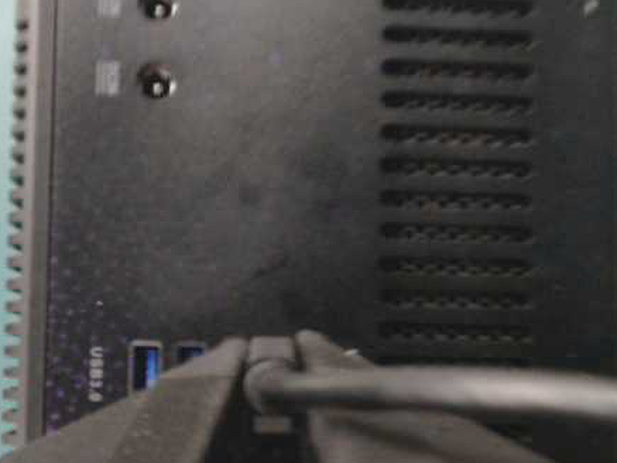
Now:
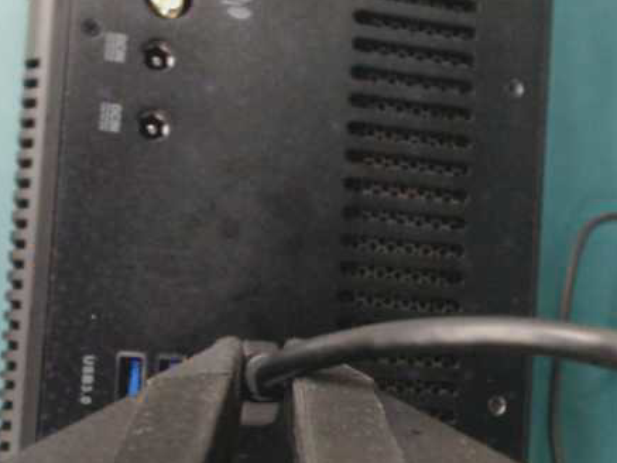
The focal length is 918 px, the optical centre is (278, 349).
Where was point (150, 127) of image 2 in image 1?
[154, 86]
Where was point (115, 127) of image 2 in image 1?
[113, 89]
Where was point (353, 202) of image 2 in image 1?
[394, 154]
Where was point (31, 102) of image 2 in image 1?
[23, 68]
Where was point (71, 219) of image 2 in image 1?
[70, 195]
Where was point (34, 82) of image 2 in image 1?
[25, 45]
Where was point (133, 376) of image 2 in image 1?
[149, 366]
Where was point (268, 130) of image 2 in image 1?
[289, 78]
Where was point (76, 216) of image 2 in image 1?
[76, 192]
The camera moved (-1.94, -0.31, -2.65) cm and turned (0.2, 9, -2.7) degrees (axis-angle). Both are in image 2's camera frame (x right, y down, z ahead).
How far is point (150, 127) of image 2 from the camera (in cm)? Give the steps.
Match in image 1: (154, 86)
Lens distortion: small
With the camera's turn undone = (154, 86) rotated by (-0.2, -9, 2.7) degrees = (16, 72)
Shift in x = 16 - 150 = -134 px
Pixels from centre = 16 - 278 = -262 px
Depth = (focal length * move right - pixels from centre * move ahead) / shift = (918 * (-1.94) - (-262) * (-2.65)) / (-134) = (-1780.92 - 694.3) / (-134) = -2475.22 / (-134) = 18.5 cm
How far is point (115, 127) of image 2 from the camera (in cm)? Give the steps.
Match in image 1: (113, 89)
Lens distortion: small
With the camera's turn undone = (113, 89) rotated by (-0.2, -9, 2.7) degrees = (-28, 71)
Shift in x = -28 - 115 = -143 px
Pixels from centre = -28 - 278 = -306 px
Depth = (focal length * move right - pixels from centre * move ahead) / shift = (918 * (-1.94) - (-306) * (-2.65)) / (-143) = (-1780.92 - 810.9) / (-143) = -2591.82 / (-143) = 18.1 cm
